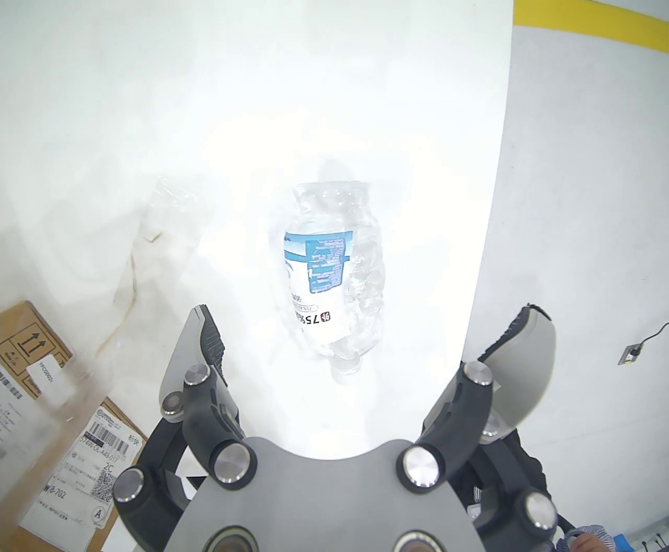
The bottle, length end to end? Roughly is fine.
Approx. 7 in
